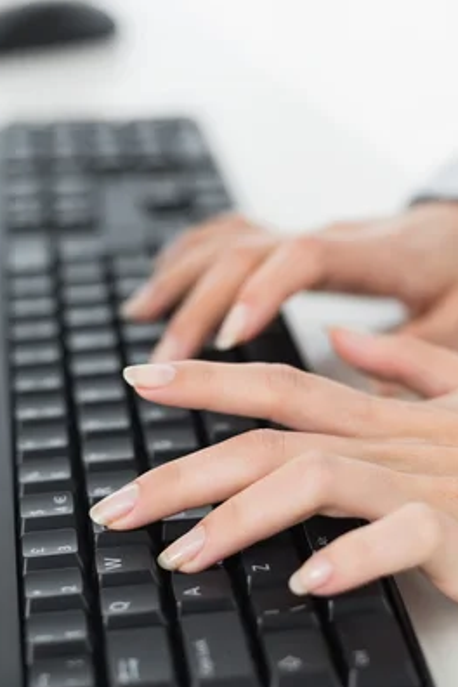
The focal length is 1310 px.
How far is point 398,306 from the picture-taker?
2.17 ft

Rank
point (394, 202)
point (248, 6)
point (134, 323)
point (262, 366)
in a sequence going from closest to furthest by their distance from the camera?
point (262, 366) → point (134, 323) → point (394, 202) → point (248, 6)

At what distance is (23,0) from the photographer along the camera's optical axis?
1043 millimetres

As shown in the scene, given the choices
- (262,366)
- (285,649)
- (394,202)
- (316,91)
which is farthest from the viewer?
(316,91)

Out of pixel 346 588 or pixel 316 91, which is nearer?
pixel 346 588

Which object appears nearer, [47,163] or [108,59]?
[47,163]

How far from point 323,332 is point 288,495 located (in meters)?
0.21

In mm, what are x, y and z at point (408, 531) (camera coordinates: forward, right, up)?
(399, 55, -57)

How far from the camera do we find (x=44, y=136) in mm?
816

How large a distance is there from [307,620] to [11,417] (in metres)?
0.17

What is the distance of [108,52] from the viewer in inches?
40.8

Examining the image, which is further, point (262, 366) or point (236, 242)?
point (236, 242)

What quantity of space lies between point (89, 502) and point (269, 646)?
0.10 meters

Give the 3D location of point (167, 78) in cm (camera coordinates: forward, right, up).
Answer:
(98, -5, 20)

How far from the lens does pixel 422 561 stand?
1.31 feet

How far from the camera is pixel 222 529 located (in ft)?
1.36

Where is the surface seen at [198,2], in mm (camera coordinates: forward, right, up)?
(1147, -27, 298)

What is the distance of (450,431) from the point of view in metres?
0.49

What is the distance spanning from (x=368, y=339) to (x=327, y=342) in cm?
6

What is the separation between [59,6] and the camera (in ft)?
3.40

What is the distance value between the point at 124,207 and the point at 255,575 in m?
0.35

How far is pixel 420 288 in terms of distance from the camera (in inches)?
25.2

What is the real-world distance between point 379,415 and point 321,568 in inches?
4.4
